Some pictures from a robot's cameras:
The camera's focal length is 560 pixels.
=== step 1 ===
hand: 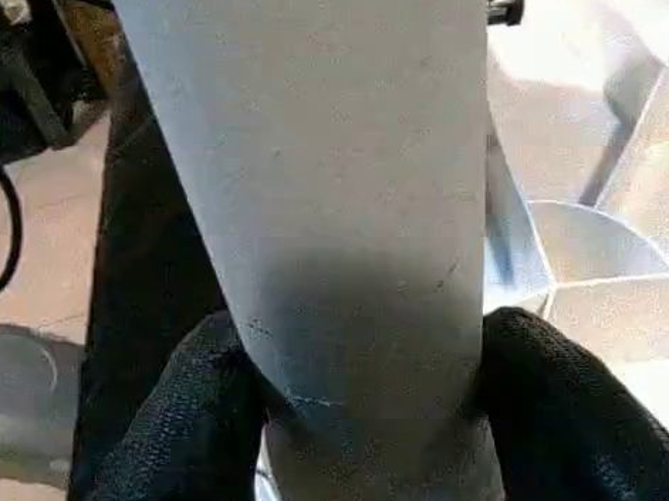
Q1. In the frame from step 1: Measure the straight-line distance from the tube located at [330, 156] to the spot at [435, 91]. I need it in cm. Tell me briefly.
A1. approx 1.4 cm

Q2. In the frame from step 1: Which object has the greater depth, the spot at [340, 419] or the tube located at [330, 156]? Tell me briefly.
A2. I think the spot at [340, 419].

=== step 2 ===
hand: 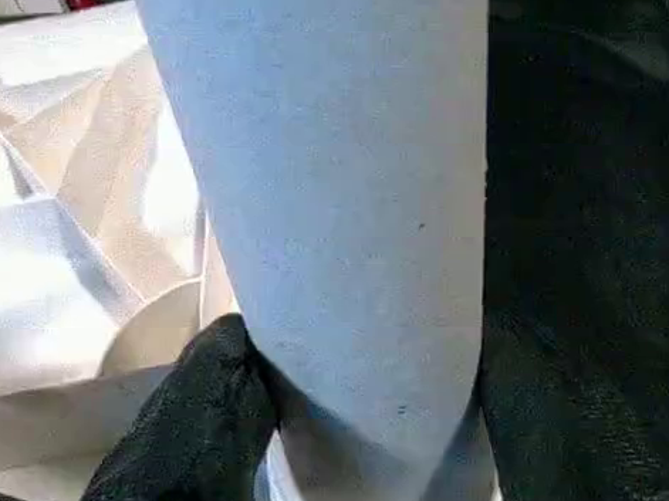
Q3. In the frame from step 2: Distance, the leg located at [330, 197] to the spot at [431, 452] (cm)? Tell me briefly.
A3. 4.8 cm or so.

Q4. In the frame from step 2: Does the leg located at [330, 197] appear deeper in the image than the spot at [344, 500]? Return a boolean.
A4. false

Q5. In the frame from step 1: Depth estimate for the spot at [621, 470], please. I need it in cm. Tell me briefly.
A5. Looks like 6.7 cm.

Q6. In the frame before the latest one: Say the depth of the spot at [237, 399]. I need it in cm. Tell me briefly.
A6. Around 8.3 cm.

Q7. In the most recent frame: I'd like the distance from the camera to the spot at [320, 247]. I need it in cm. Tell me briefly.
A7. 7.2 cm, roughly.

